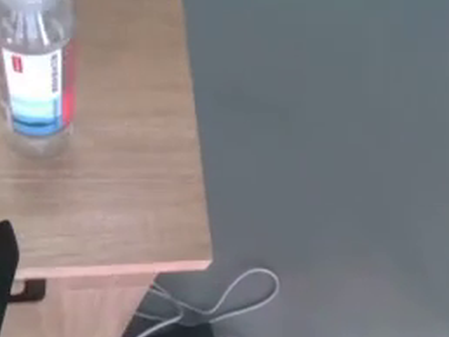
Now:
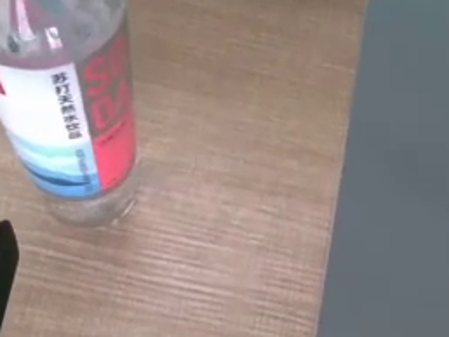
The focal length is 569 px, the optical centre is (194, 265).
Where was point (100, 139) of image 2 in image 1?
[64, 92]
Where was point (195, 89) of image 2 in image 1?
[88, 58]
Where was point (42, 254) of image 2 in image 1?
[22, 183]
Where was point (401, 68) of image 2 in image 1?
[209, 19]
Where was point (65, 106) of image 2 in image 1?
[53, 73]
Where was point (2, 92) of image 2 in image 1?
[20, 71]
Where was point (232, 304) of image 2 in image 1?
[150, 185]
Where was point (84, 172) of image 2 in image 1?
[54, 115]
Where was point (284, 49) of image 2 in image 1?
[136, 22]
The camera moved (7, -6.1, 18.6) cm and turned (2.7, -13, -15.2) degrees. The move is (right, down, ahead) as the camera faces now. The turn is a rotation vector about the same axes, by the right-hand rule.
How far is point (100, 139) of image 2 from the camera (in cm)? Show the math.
Match in image 1: (64, 92)
Lens distortion: small
Without the rotation = (64, 92) rotated by (-2.7, 13, 15.2) degrees = (239, 113)
Shift in x = 239 − 100 = 139 px
Pixels from centre = 239 − 194 = 45 px
Depth = (focal length × move right − pixels from centre × move ahead) ÷ shift = (569 × 7 − 45 × 18.6) ÷ 139 = (3983 − 837) ÷ 139 = 3146 ÷ 139 = 22.6 cm
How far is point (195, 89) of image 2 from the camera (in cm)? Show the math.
Match in image 1: (88, 58)
Lens distortion: small
Without the rotation = (88, 58) rotated by (-2.7, 13, 15.2) degrees = (271, 86)
Shift in x = 271 − 195 = 76 px
Pixels from centre = 271 − 194 = 77 px
Depth = (focal length × move right − pixels from centre × move ahead) ÷ shift = (569 × 7 − 77 × 18.6) ÷ 76 = (3983 − 1432.2) ÷ 76 = 2550.8 ÷ 76 = 33.6 cm
